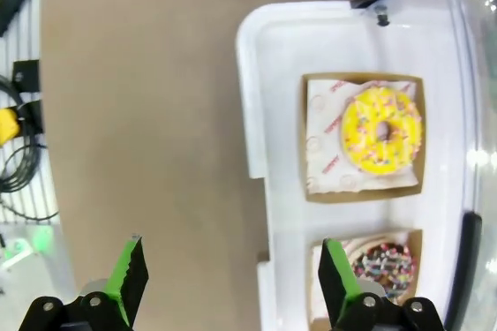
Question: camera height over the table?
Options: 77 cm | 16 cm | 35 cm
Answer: 35 cm

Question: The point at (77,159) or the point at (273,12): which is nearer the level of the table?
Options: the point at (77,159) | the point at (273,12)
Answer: the point at (77,159)

